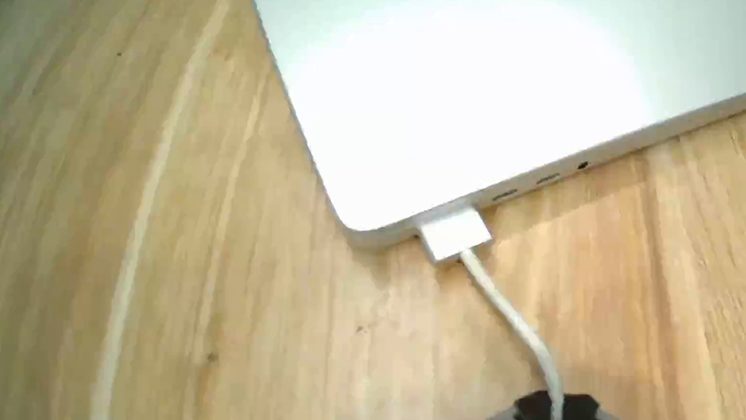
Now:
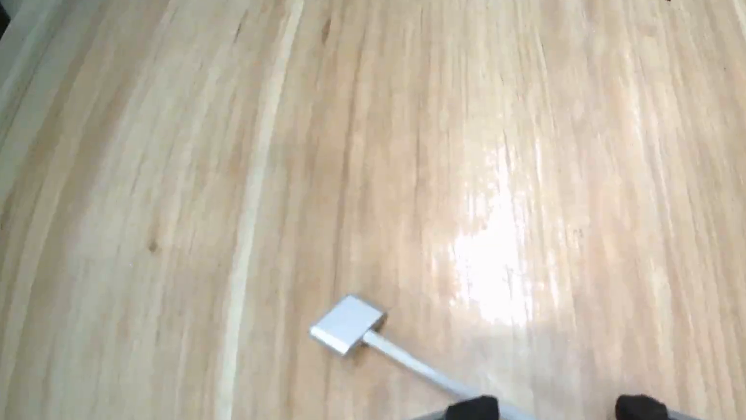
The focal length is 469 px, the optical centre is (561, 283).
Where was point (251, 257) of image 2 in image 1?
out of view
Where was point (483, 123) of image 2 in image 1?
out of view
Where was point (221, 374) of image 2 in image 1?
out of view
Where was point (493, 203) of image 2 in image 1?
out of view
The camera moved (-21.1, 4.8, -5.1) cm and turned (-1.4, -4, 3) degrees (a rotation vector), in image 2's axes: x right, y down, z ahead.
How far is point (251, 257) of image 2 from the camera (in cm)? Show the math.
In image 1: out of view, so can't triangulate
Depth by eye ≈ 13.8 cm
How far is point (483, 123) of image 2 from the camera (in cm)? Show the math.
In image 1: out of view, so can't triangulate
Depth by eye ≈ 16.6 cm
